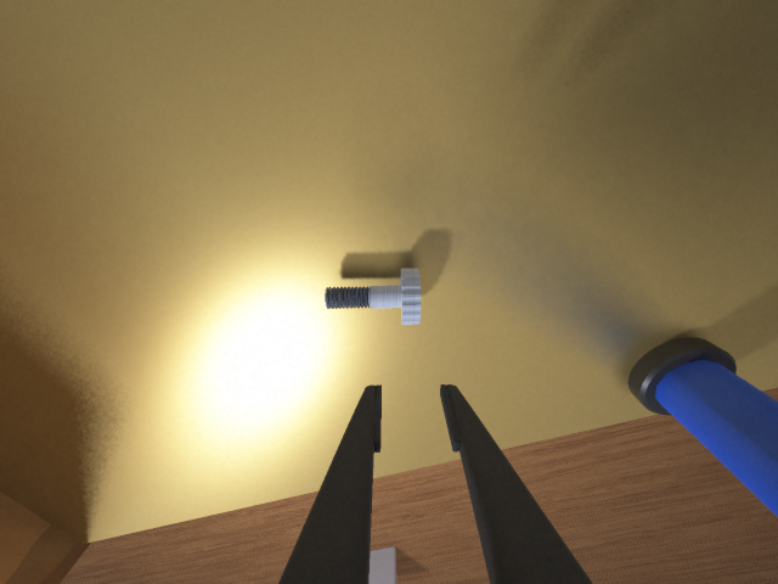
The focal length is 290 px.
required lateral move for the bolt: left
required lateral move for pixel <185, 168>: left
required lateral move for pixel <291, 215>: left
